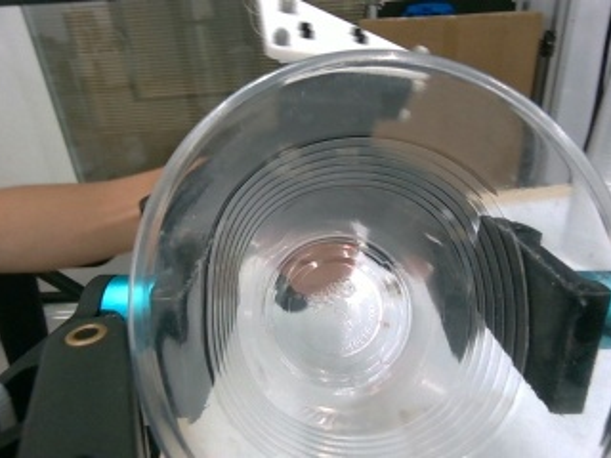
pixel (197, 20) z-depth ... 2.23 metres
pixel (165, 23) depth estimate ... 2.22 metres
estimated depth of pixel (233, 39) ... 2.30 metres
measured distance pixel (165, 23) to pixel (445, 50) ... 1.49 metres
depth to pixel (445, 50) ... 1.61 metres
